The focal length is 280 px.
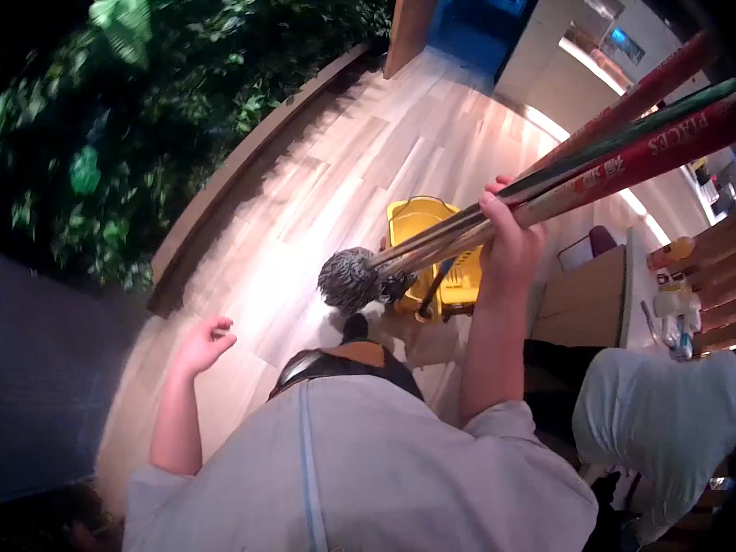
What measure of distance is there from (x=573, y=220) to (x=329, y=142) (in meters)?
2.03

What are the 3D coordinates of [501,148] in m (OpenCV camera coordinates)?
(1.077, -1.012, 1.923)

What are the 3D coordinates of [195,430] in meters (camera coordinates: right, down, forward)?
(-0.287, 0.263, 0.360)

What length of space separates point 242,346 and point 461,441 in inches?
53.55

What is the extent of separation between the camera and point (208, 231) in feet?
4.74

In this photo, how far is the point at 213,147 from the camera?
99.9 cm

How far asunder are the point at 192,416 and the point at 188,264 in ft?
4.21

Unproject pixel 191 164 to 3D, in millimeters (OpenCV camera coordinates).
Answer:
(-714, -457, 927)

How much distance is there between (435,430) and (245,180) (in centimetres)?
172.7

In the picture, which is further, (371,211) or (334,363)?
(371,211)

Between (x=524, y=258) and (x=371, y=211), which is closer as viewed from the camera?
(x=524, y=258)

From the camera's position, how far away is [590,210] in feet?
6.59

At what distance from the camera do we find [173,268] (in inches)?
51.24

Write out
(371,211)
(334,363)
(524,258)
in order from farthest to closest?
(371,211)
(334,363)
(524,258)

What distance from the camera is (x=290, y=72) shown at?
114.9 centimetres

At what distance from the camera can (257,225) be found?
5.201 feet

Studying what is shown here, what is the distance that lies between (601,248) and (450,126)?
58.55 inches

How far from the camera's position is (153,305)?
1.26 metres

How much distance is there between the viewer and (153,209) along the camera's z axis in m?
0.84

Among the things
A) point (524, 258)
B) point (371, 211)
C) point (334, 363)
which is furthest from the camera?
point (371, 211)

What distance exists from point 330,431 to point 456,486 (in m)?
0.14

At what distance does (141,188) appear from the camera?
2.391ft
